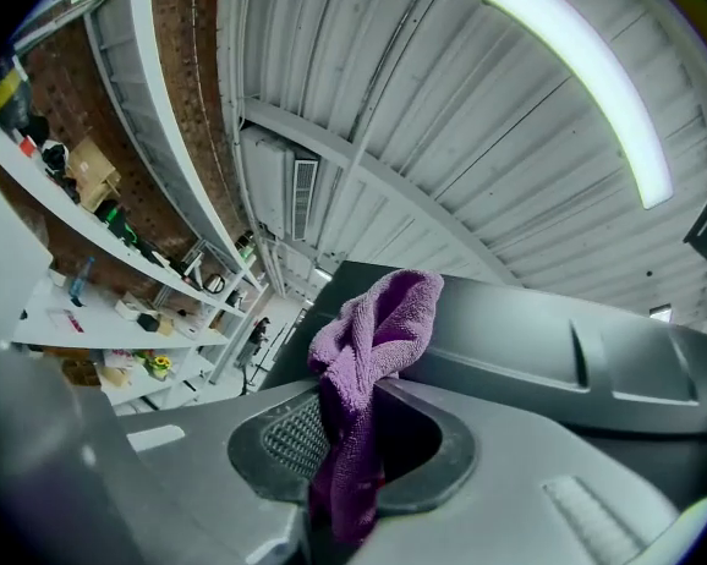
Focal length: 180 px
Question: What's the depth to the surface at <400, 175>?
1) 2.4 meters 2) 4.4 meters 3) 1.3 meters 4) 0.7 meters
Answer: 3) 1.3 meters

Question: What's the camera depth reading for the surface at <190, 209>?
1) 4.1 meters 2) 0.9 meters 3) 2.0 meters 4) 8.5 meters
Answer: 2) 0.9 meters

Question: Find the distance between the surface at <394, 225> and the camera.
1) 1.0 meters 2) 1.8 meters 3) 6.5 meters 4) 3.4 meters
Answer: 2) 1.8 meters

Question: depth of the surface at <370, 231>
1) 2.1 meters 2) 3.2 meters
Answer: 1) 2.1 meters

Question: From the camera, how far is the surface at <217, 281>?
1) 1.8 meters 2) 1.0 meters
Answer: 1) 1.8 meters

Question: What's the length of the vector from the surface at <400, 175> to the surface at <190, 209>?
1) 1.5 meters 2) 2.7 meters
Answer: 1) 1.5 meters

Question: Depth reading at the surface at <439, 220>?
1) 2.7 meters 2) 5.6 meters 3) 1.3 meters 4) 11.7 meters
Answer: 3) 1.3 meters

